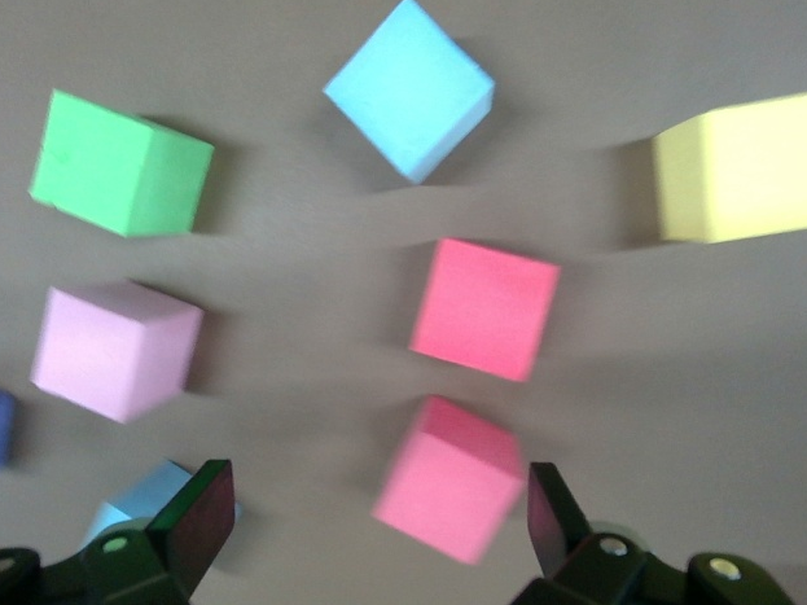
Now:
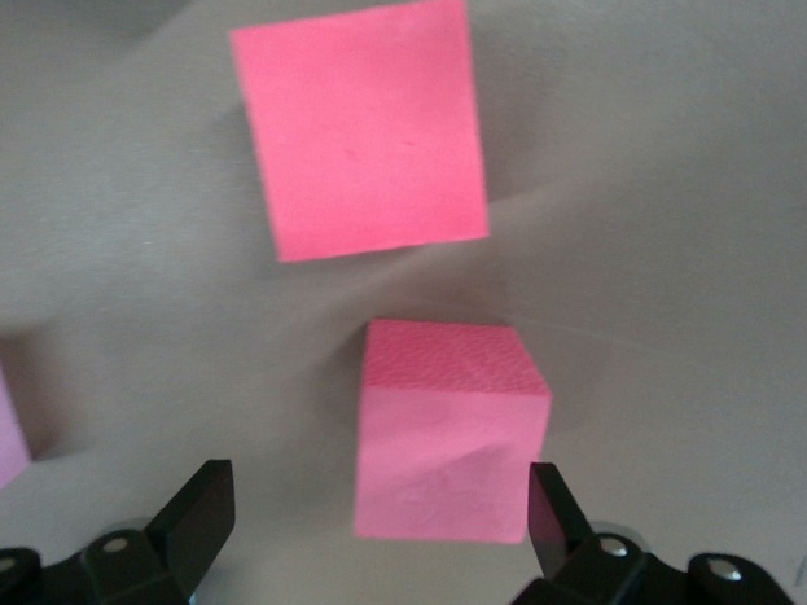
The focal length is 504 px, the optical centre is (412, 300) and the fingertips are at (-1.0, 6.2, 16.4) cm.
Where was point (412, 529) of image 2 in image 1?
[415, 529]
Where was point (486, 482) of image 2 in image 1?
[469, 517]
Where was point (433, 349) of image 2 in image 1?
[464, 428]
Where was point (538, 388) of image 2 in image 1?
[519, 475]
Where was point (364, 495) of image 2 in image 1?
[394, 495]
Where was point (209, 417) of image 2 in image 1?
[303, 410]
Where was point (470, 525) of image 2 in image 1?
[451, 539]
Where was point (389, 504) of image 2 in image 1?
[405, 507]
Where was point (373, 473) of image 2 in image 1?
[404, 484]
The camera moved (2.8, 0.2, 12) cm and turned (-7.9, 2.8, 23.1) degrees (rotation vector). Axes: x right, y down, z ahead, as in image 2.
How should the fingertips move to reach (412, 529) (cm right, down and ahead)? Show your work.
Same point in image 1: (415, 529)
Lens distortion: small
Without the rotation = (415, 529) rotated by (7.9, -2.8, -23.1) degrees = (463, 437)
Parallax in y = 437 − 529 = -92 px
Pixels from centre = 437 − 300 = 137 px
Depth = (focal length × move down − pixels from centre × move ahead) / parallax = (504 × 0.2 − 137 × 12) / (-92) = (100.8 − 1644) / (-92) = -1543.2 / (-92) = 16.8 cm
Right of the camera = (x − centre x) × depth / focal length = (412 − 412) × 16.8 / 504 = 0.0 cm
Down from the camera = (y − centre y) × depth / focal length = (529 − 300) × 16.8 / 504 = 7.6 cm
Offset = (right, down, depth) − fingertips = (0.0, 7.6, 16.8) − (-1.0, 6.2, 16.4) = (1.0, 1.4, 0.4) cm
Between the fingers? maybe
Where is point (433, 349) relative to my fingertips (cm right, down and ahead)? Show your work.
Same point in image 1: (464, 428)
Lens distortion: small
Without the rotation = (464, 428) rotated by (7.9, -2.8, -23.1) degrees = (470, 333)
Parallax in x = 470 − 433 = 37 px
Pixels from centre = 470 − 412 = 58 px
Depth = (focal length × move right − pixels from centre × move ahead) / parallax = (504 × 2.8 − 58 × 12) / 37 = (1411.2 − 696) / 37 = 715.2 / 37 = 19.3 cm
Right of the camera = (x − centre x) × depth / focal length = (433 − 412) × 19.3 / 504 = 0.8 cm
Down from the camera = (y − centre y) × depth / focal length = (349 − 300) × 19.3 / 504 = 1.9 cm
Offset = (right, down, depth) − fingertips = (0.8, 1.9, 19.3) − (-1.0, 6.2, 16.4) = (1.8, -4.3, 2.9) cm
Between the fingers? no
